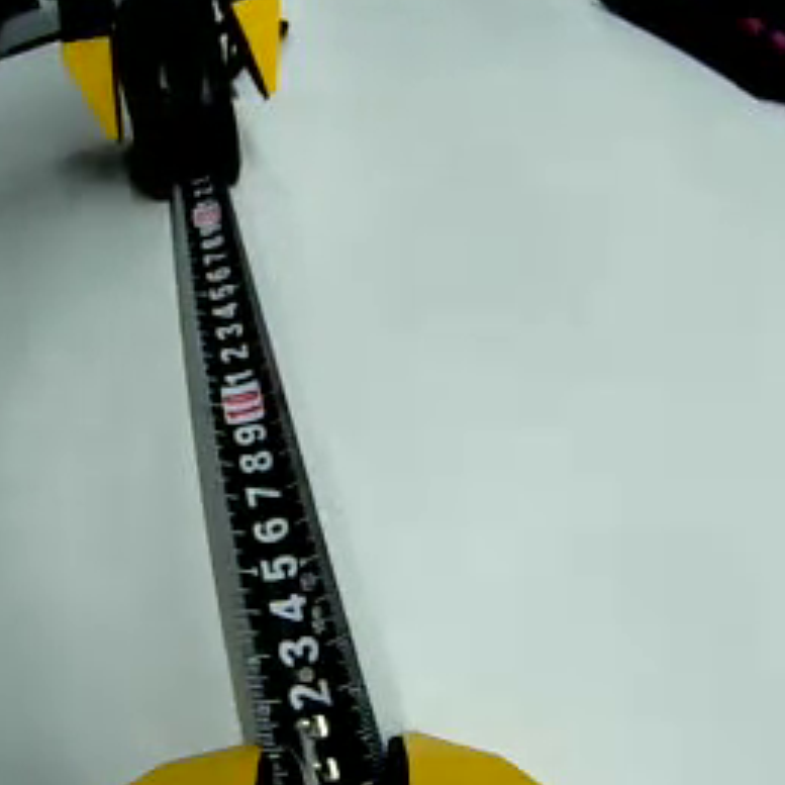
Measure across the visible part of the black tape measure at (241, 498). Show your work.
Physical size ≈ 2.6 cm
Edge pixels: (206, 508), (305, 480)
Apparent size = √((305 − 206)² + (508 − 480)²) = 103 px
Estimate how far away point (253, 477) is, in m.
0.161
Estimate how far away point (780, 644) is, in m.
0.126
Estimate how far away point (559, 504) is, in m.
0.157
